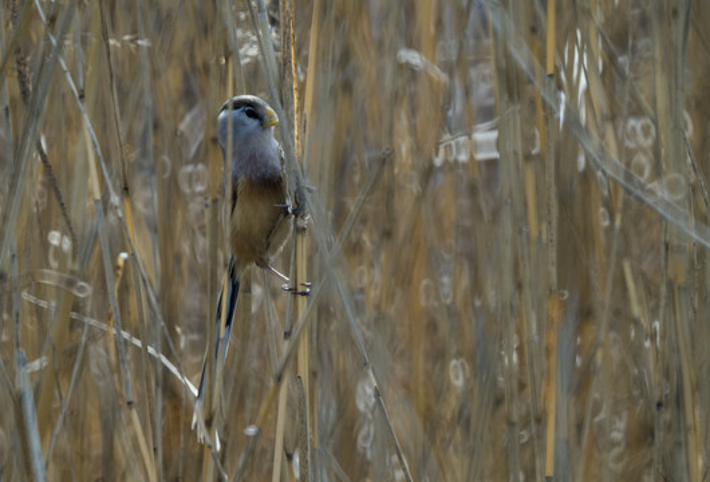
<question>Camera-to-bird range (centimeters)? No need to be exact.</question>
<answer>69 centimeters</answer>
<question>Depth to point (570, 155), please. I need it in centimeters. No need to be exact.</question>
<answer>72 centimeters</answer>
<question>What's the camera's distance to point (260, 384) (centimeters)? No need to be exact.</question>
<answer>84 centimeters</answer>
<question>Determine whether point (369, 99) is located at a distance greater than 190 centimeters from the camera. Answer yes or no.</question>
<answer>No</answer>
